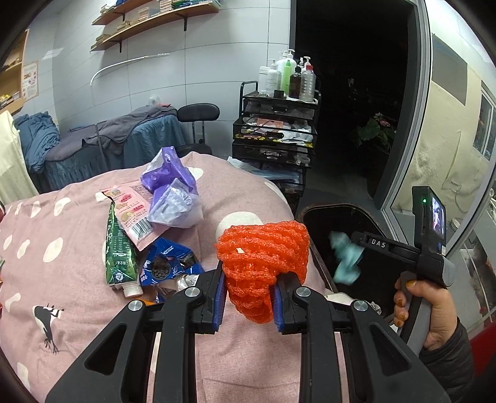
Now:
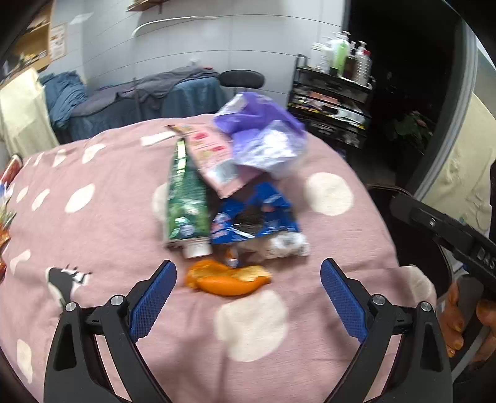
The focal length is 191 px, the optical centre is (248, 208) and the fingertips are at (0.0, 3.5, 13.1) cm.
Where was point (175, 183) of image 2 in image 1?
[109, 240]
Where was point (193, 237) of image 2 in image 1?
[124, 282]
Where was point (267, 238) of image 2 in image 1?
[176, 280]
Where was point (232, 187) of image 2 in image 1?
[147, 240]
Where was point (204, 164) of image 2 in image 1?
[126, 224]
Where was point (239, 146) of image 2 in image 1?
[153, 203]
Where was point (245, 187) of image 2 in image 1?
[157, 239]
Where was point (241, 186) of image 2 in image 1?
[155, 238]
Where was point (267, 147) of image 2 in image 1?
[168, 204]
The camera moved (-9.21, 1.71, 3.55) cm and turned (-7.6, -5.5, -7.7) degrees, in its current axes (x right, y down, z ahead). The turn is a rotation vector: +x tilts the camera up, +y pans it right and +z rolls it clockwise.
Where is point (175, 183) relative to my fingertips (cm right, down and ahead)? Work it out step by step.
In image 1: (109, 240)
Lens distortion: too large to triangulate
Estimated depth ≈ 18.6 cm
Right of the camera ≈ -7.5 cm
Down from the camera ≈ -2.6 cm
Offset = (right, down, depth) − fingertips = (-7.5, -2.6, 18.6) − (0.0, 3.5, 13.1) = (-7.5, -6.1, 5.5) cm
Would closing now pinch that exact spot? no
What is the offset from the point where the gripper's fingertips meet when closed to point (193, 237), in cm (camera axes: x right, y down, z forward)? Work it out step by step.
In image 1: (124, 282)
Lens distortion: too large to triangulate
Estimated depth ≈ 17.8 cm
Right of the camera ≈ -5.3 cm
Down from the camera ≈ 2.8 cm
Offset = (right, down, depth) − fingertips = (-5.3, 2.8, 17.8) − (0.0, 3.5, 13.1) = (-5.3, -0.7, 4.7) cm
Would closing now pinch that exact spot? no
